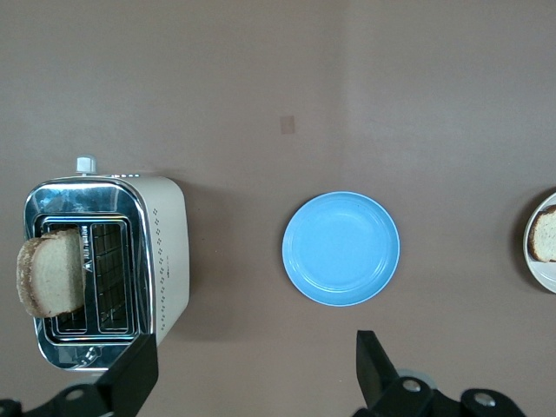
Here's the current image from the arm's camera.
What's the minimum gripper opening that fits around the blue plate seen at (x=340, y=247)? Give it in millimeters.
Roughly 197mm.

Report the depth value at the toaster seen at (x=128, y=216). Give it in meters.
0.400m.

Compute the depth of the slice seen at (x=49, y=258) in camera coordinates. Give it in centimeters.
I'd estimate 38.3cm.

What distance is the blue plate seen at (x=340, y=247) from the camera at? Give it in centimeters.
That's 58.3cm.

